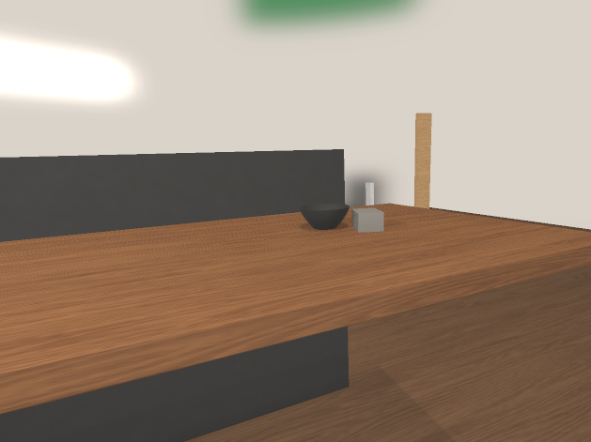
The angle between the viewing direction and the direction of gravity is 80°.
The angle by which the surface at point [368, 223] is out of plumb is 0°.
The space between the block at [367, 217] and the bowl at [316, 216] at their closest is 0.6 cm.
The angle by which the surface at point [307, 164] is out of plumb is 0°.
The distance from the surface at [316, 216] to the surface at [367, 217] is 8.9 cm.
